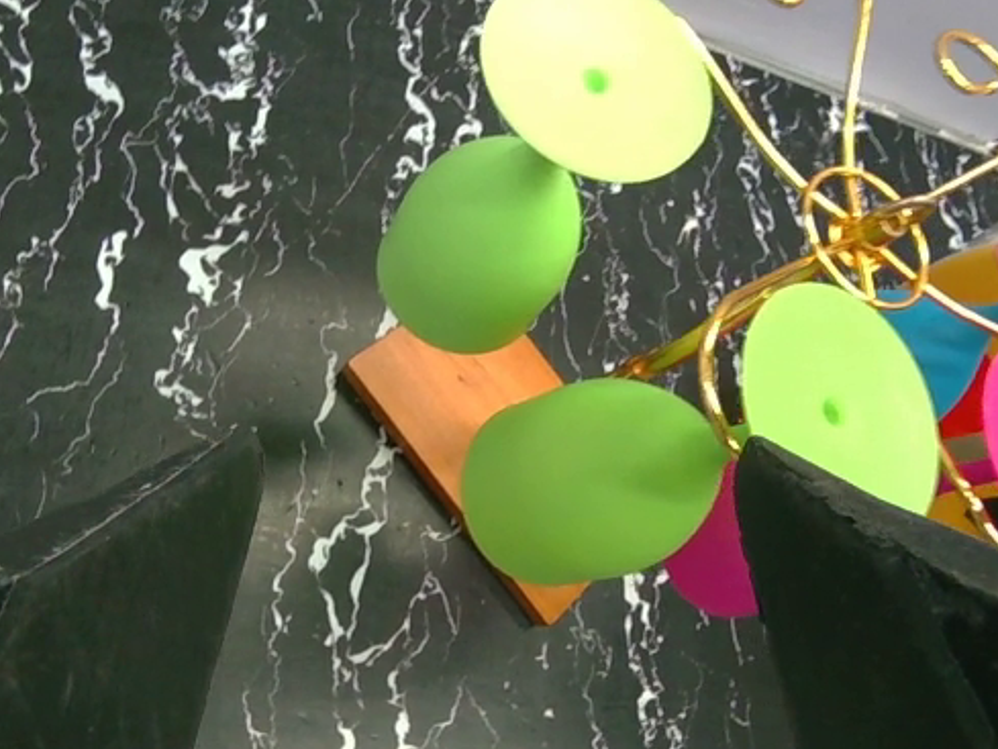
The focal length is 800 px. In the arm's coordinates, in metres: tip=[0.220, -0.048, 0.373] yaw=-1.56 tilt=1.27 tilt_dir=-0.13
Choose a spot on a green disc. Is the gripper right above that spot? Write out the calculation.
Green disc: pixel (592, 476)
Where the gripper would land: (229, 582)
Error right in the picture ≈ 0.084 m
Error up in the picture ≈ 0.021 m
Picture right, in the arm's axes = (cos(yaw), sin(yaw)) = (cos(-1.56), sin(-1.56)) = (0.011, -1.000)
Picture up, in the arm's axes = (-sin(yaw), cos(yaw)) = (1.000, 0.011)
Move = error right * picture right + error up * picture up = 0.084 * (0.011, -1.000) + 0.021 * (1.000, 0.011) = (0.022, -0.084) m
New position = tip + move = (0.220, -0.048) + (0.022, -0.084) = (0.242, -0.132) m
Length of the move = sqrt(0.022^2 + (-0.084)^2) = 0.087 m
Lined up (within 0.02 m)? 0.087 >= 0.02, so no
